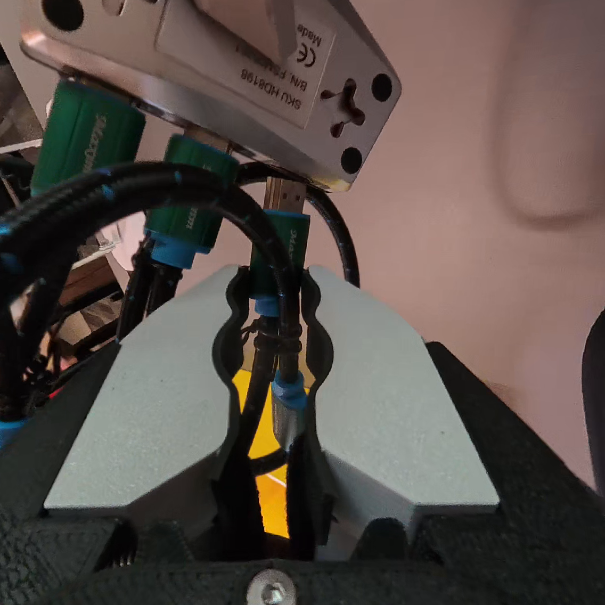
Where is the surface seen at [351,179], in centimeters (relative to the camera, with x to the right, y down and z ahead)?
(1.3, -3.6, 12.4)

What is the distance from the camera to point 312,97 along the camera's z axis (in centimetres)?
11.0

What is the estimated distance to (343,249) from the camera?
16.7 cm

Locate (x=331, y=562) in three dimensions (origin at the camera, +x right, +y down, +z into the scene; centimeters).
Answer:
(0.3, 3.2, 5.3)

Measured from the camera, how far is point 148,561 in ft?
0.180

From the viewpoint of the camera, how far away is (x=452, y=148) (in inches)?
8.13

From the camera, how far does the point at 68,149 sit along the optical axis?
0.093 meters

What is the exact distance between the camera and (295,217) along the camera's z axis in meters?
0.131

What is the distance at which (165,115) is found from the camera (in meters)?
0.105

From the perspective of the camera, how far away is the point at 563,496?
0.218ft

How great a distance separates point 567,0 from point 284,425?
0.177 metres

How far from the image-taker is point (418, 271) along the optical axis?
0.254 metres

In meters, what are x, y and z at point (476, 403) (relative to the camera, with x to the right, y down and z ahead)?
(0.032, 0.019, 0.082)
